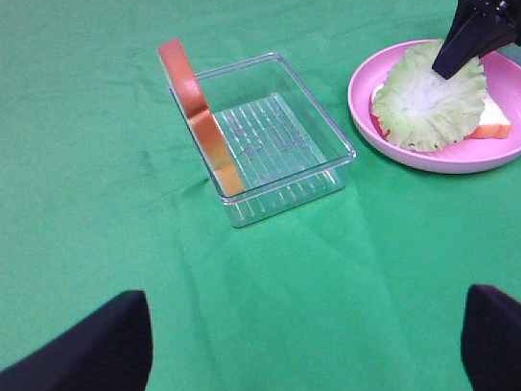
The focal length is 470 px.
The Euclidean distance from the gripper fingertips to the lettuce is 40.7 cm.
